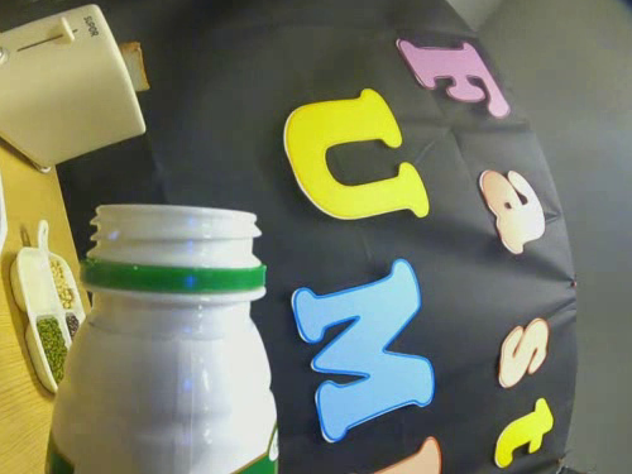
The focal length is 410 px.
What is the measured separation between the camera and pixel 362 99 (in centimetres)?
100.3

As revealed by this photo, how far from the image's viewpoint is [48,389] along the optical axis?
0.293m

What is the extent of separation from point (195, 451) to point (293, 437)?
77.1 cm

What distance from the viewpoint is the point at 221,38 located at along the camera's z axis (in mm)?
938

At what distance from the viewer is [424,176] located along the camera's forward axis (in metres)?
0.985

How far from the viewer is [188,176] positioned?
0.790 m

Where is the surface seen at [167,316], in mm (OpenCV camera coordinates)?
(-26, 16, 70)

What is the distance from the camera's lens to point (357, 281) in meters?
0.845

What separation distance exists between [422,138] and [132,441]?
3.516 ft

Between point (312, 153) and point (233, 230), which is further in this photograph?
point (312, 153)

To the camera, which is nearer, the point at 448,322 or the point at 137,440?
the point at 137,440

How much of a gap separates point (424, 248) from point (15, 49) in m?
0.854

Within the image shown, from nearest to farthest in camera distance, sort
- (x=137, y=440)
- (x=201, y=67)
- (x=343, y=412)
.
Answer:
1. (x=137, y=440)
2. (x=343, y=412)
3. (x=201, y=67)

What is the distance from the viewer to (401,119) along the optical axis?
1.024m

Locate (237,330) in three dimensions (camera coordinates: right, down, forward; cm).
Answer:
(-1.5, 2.1, 7.8)

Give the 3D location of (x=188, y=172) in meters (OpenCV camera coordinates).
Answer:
(-0.241, -0.152, 0.792)

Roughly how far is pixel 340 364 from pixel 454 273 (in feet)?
1.203

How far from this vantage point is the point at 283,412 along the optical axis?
730 millimetres

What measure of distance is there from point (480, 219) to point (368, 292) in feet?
1.337

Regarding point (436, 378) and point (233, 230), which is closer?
point (233, 230)

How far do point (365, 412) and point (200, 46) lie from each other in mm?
1023

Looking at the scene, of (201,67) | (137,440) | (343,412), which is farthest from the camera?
(201,67)

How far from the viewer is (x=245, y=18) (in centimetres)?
99.1
